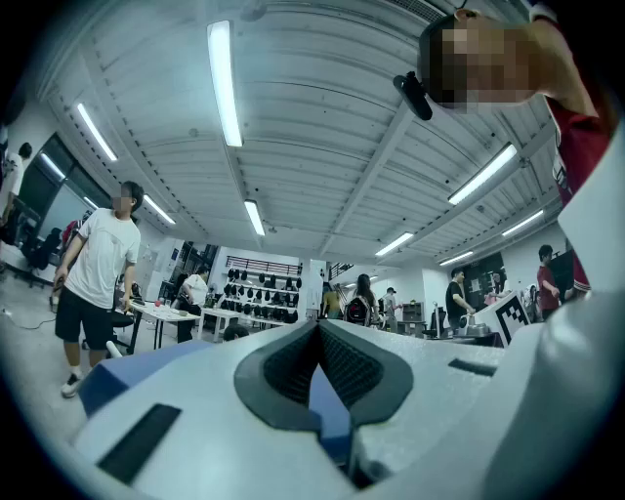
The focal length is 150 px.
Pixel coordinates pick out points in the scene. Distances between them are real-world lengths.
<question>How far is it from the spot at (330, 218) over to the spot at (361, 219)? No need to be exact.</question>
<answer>approx. 2ft</answer>
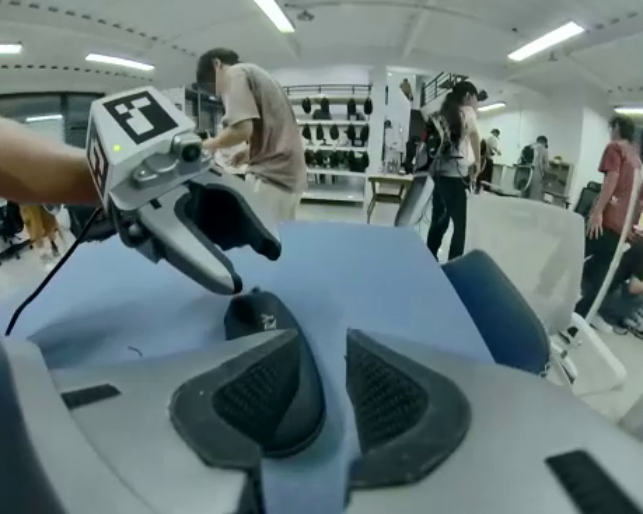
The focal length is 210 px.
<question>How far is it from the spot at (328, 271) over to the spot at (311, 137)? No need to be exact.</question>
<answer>approx. 11ft</answer>
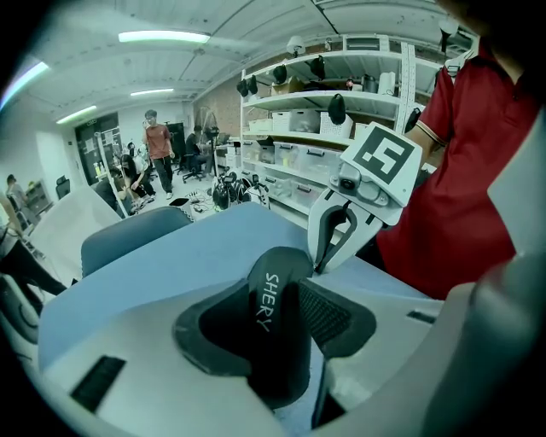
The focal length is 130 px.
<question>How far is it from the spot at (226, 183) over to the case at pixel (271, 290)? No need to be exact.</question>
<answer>approx. 5ft</answer>
